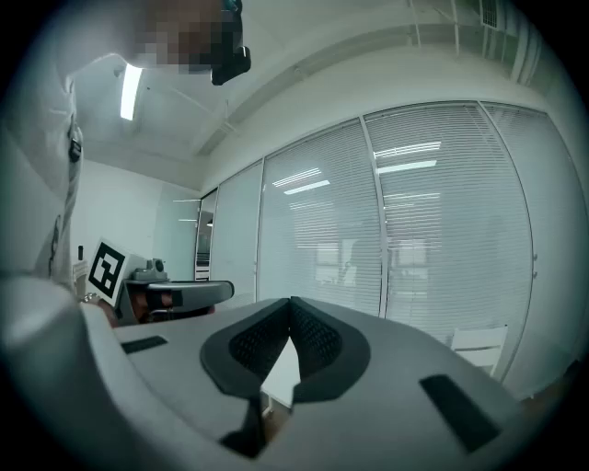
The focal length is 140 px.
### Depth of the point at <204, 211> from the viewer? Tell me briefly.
About 2.53m.

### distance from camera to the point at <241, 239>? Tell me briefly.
Roughly 1.51m from the viewpoint.

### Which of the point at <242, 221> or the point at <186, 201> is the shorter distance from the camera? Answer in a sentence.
The point at <242, 221> is in front.

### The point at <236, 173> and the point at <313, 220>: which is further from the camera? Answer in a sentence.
The point at <236, 173> is the farther one.

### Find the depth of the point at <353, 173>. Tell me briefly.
Somewhere near 0.91m.

